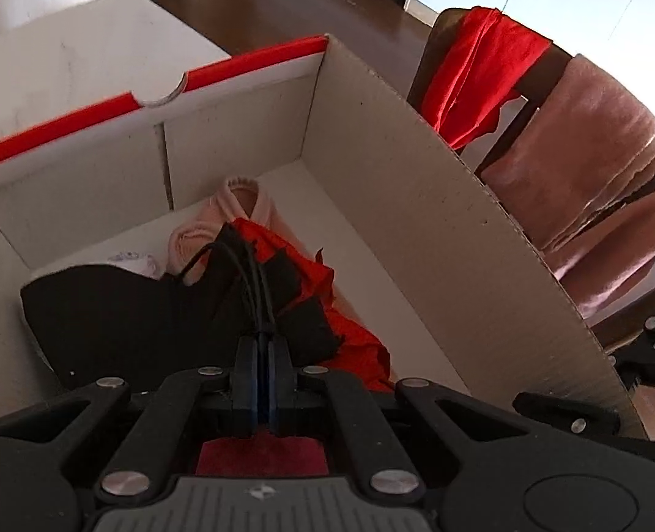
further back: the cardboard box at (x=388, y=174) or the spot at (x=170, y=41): the spot at (x=170, y=41)
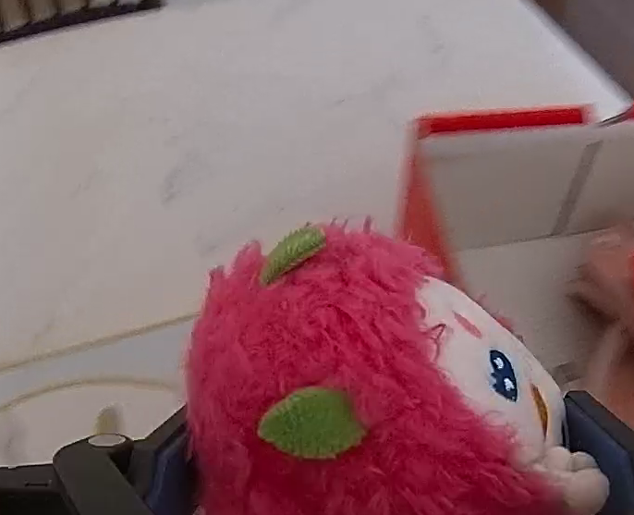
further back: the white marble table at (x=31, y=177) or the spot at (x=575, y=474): the white marble table at (x=31, y=177)
